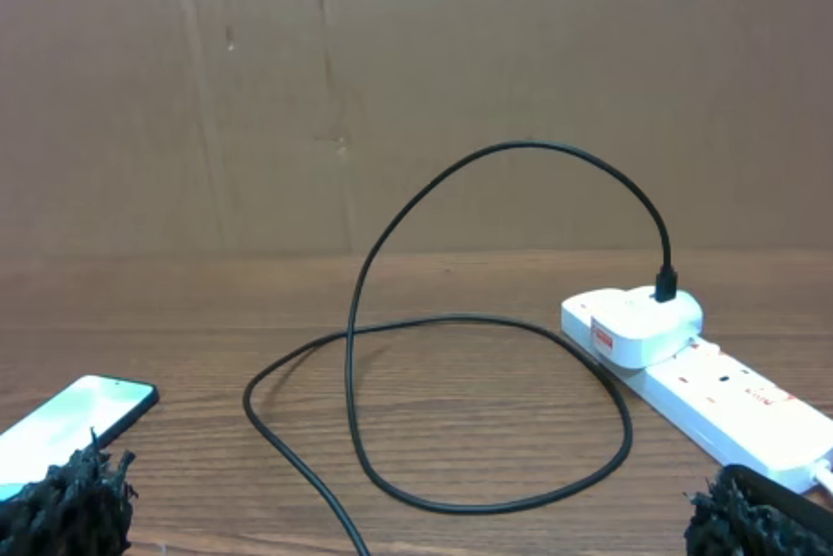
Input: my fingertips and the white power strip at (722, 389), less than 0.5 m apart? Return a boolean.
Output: true
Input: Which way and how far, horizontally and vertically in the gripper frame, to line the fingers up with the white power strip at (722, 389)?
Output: 0.179 m to the right, 0.139 m down
